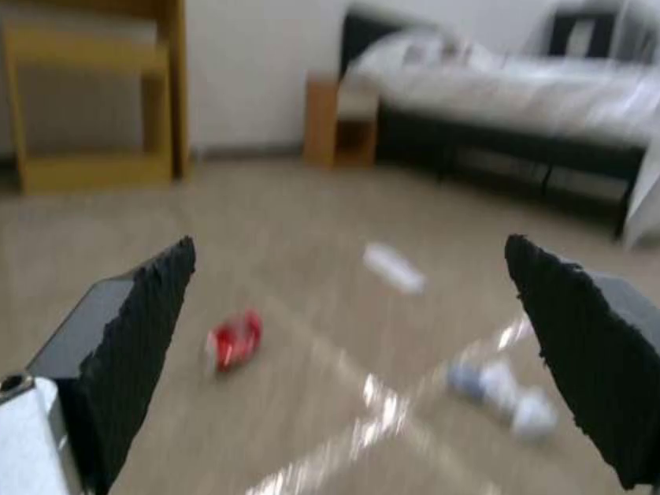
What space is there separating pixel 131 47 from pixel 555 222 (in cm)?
197.0

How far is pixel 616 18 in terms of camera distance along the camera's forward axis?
4024mm

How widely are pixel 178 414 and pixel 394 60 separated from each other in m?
2.300

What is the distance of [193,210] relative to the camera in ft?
4.948

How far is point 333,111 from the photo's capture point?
228.9cm

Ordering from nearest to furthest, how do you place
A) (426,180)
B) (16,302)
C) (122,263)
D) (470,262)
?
1. (16,302)
2. (122,263)
3. (470,262)
4. (426,180)

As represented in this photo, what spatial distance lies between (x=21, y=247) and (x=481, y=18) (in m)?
3.903

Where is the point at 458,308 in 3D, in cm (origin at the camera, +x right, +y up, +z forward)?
(33.8, -12.0, 101.9)

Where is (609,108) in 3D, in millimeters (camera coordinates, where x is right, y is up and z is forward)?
(1175, 439, 1645)

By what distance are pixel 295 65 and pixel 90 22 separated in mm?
1199

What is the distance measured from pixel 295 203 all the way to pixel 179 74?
698 mm

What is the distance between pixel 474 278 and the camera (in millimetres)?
1185

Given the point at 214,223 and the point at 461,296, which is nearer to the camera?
the point at 461,296

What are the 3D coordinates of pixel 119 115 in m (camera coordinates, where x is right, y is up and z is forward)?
(-1.104, 0.519, 1.988)

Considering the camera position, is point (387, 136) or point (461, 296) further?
point (387, 136)

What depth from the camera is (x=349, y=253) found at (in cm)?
127.0

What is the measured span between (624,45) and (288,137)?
12.467 ft

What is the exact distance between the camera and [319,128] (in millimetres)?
2389

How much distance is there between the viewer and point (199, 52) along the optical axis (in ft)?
7.182

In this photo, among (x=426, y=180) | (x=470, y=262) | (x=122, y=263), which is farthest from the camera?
(x=426, y=180)

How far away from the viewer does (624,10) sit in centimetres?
401.3

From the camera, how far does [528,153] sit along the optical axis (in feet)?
6.362

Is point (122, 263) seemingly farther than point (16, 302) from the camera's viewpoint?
Yes
